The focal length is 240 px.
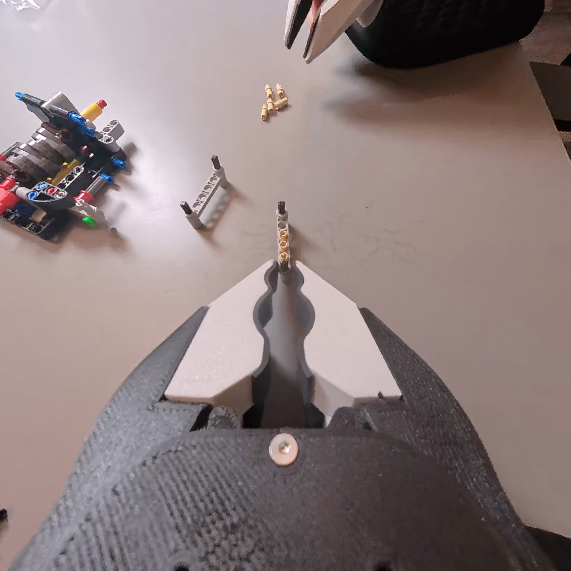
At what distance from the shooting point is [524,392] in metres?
0.14

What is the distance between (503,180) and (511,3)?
185 millimetres

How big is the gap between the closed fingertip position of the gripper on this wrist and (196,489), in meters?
0.12

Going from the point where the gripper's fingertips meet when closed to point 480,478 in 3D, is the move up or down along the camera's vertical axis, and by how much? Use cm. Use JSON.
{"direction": "down", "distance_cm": 5.4}

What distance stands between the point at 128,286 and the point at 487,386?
22.9cm

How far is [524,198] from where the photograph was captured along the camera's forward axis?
0.18m

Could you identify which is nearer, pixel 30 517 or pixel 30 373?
pixel 30 517

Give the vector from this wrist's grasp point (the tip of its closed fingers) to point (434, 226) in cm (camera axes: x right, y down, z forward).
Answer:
(10.6, -2.8, 1.8)

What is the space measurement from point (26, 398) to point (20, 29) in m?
0.37

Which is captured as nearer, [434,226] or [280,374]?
[280,374]

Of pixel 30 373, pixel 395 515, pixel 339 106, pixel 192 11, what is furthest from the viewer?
pixel 192 11

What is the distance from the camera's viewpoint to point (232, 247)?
168 millimetres

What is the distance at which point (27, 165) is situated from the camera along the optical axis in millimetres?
155

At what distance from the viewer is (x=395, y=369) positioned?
2.82 inches

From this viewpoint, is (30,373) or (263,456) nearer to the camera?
(263,456)

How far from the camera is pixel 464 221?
0.17 m

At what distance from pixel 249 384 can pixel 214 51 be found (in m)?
0.31

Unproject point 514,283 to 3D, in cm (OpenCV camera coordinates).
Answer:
(15.0, -0.1, 15.6)

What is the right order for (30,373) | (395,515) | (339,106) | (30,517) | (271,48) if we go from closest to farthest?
1. (395,515)
2. (30,517)
3. (30,373)
4. (339,106)
5. (271,48)

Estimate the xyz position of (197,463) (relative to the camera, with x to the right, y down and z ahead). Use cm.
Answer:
(-1.8, 3.6, 4.8)

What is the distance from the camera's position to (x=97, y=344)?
5.81 inches

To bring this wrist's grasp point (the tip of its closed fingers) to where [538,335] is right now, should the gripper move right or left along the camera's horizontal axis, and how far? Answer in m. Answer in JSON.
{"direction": "right", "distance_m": 0.154}

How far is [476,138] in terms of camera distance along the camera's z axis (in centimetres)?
19.5

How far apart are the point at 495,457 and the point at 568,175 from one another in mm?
211

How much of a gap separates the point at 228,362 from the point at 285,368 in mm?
75

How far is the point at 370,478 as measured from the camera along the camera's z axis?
4.6 centimetres

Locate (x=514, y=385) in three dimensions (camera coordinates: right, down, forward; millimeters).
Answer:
(131, 57, 137)
